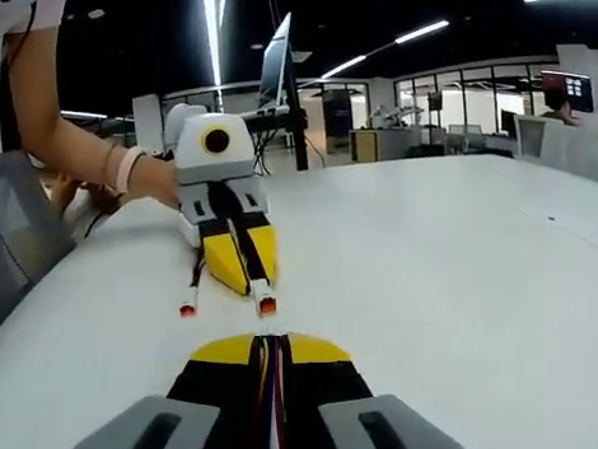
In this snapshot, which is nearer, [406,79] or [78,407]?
[78,407]

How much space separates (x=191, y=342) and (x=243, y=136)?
17.4cm

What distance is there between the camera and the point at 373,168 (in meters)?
0.611

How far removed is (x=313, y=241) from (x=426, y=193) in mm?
234

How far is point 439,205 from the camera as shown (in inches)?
12.91

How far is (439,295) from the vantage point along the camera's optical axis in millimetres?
155

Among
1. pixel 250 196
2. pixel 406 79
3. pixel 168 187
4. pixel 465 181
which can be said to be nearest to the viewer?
pixel 250 196

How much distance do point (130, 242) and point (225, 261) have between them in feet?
0.608

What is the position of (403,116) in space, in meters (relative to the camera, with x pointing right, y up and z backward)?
(2.227, 2.194, -4.968)

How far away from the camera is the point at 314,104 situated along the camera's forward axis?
17.257ft

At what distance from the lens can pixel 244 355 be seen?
9.0 centimetres

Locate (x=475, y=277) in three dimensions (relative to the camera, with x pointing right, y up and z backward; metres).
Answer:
(0.132, -0.039, -0.166)

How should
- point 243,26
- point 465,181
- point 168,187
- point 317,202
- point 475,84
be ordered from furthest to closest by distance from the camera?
1. point 475,84
2. point 243,26
3. point 465,181
4. point 317,202
5. point 168,187

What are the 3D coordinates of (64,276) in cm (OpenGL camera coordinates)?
(-23.6, -5.6, -19.3)

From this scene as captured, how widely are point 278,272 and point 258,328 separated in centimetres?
6.4

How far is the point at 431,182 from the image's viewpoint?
453 millimetres

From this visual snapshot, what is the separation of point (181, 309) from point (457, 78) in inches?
253.15

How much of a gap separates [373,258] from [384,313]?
0.229 feet

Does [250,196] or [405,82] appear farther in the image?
[405,82]

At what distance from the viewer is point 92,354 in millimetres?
110

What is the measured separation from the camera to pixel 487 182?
0.438 m

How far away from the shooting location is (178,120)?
0.224m

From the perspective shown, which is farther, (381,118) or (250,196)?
(381,118)
